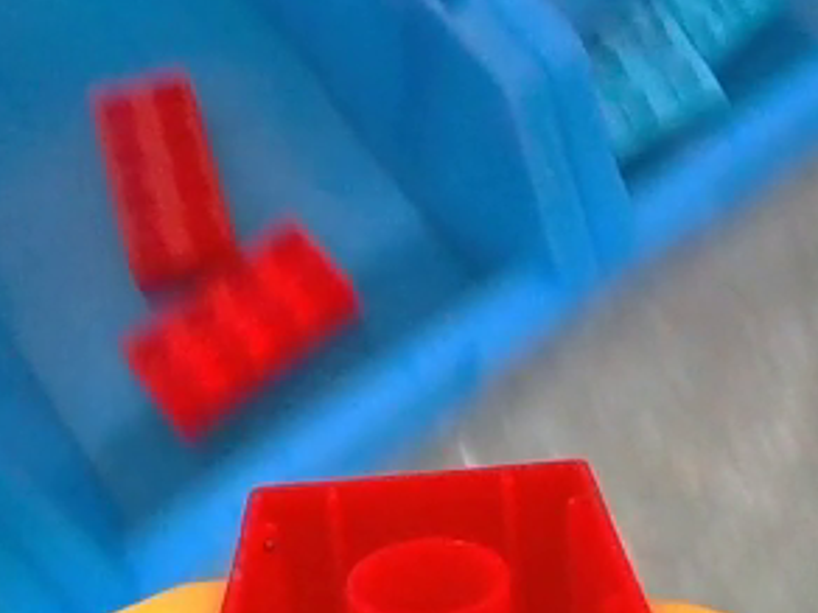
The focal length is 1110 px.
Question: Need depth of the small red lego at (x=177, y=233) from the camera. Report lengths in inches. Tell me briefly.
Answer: About 12.9 inches from the camera.

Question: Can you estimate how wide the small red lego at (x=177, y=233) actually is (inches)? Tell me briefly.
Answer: About 1.3 inches.

